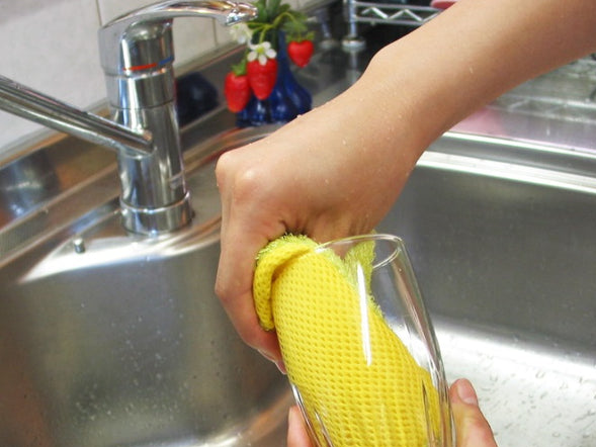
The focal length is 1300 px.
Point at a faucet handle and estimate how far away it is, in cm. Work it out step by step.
Position in the image: (155, 33)
Endpoints: (100, 54), (252, 5)
Span in the image = √((252 − 100)² + (54 − 5)²) = 160 px
True span ≈ 10.5 cm
Depth = focal length × true span ÷ span in the image = 1300 × 10.5 ÷ 160 = 85.3 cm
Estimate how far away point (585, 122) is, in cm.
108.0
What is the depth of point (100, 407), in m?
0.962
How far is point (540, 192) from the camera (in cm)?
101.0
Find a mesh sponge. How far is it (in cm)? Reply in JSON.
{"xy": [346, 363], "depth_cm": 60.7}
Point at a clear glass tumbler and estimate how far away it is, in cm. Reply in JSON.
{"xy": [371, 380], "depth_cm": 60.7}
